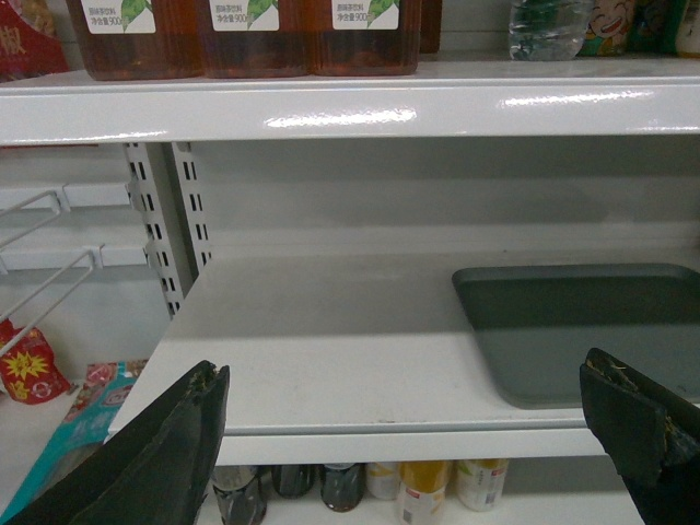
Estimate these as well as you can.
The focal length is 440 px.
What's the z-distance of the surface at (403, 311) from the camera? ~0.568 m.
how far past the surface at (392, 18) is the surface at (491, 311), depth-wise ~0.279 m.
What's the range from the camera to the surface at (499, 323)? ~0.530 m.
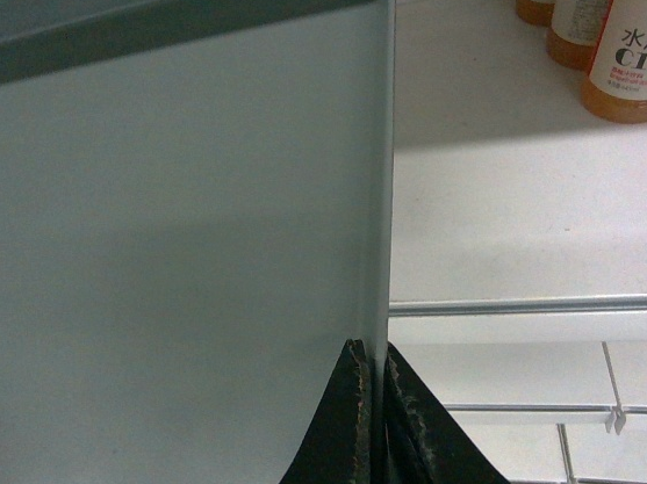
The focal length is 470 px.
What's the z-distance of the surface at (175, 102) from the camera? ~0.171 m.
What's the range from the camera to the surface at (457, 112)? ~0.393 m.
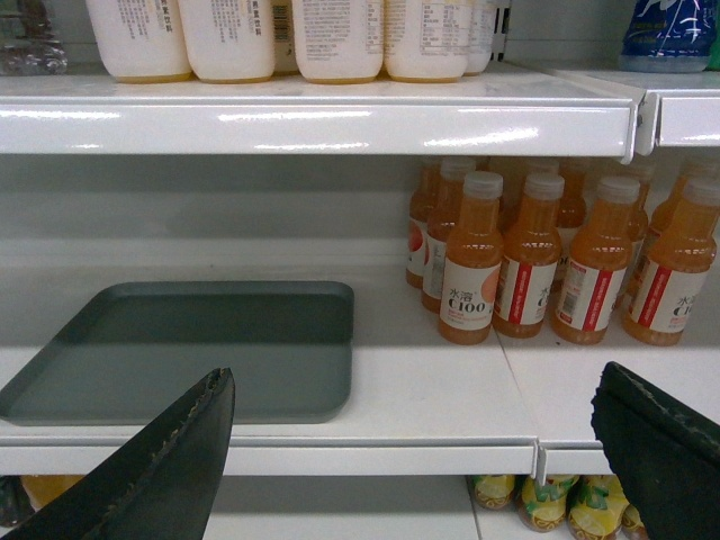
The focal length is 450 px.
What's the z-distance of the surface at (455, 356) from the camera? ~0.518 m.
What's the range from the camera to the surface at (575, 318)? ~0.526 m.
